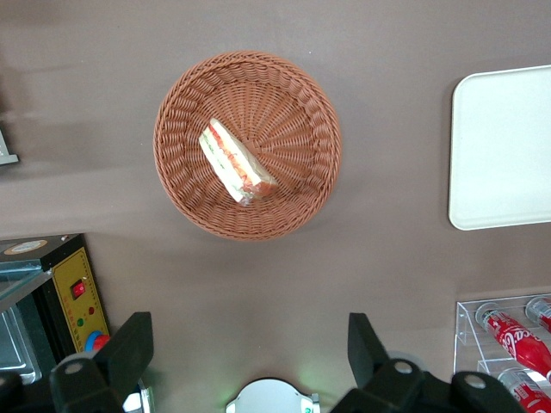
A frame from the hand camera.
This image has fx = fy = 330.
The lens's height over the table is 0.577 metres.
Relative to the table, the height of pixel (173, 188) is 0.052 metres.
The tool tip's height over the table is 0.435 metres.
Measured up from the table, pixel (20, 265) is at 0.123 metres.
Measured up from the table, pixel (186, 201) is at 0.044 metres.
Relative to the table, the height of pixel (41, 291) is 0.132 metres.
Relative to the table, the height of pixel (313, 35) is 0.000 metres.
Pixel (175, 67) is 0.000 metres above the table.
